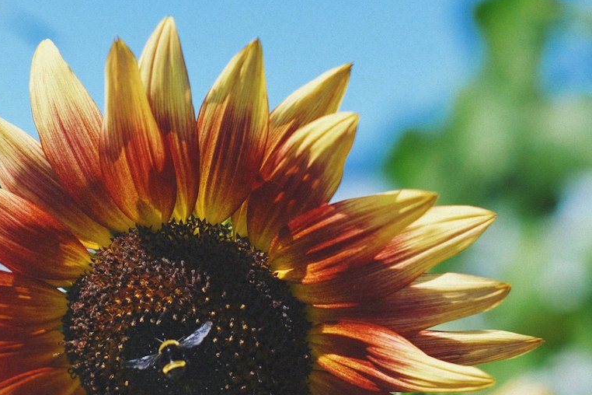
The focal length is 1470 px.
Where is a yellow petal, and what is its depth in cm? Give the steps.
Position in the image: (174, 109)
Endpoints: (158, 25), (190, 212)
Size in the image = √((190 - 158)² + (212 - 25)²) = 190 px
Real size ≈ 3.8 cm
Depth = focal length · real size / size in the image = 1470 · 3.8 / 190 = 29.4 cm
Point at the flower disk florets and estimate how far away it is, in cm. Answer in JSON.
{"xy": [172, 310], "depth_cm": 32.5}
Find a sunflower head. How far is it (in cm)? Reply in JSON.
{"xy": [193, 341], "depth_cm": 30.1}
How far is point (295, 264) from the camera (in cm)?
30.9
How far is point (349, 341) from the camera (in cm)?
31.0
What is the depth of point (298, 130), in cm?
29.1
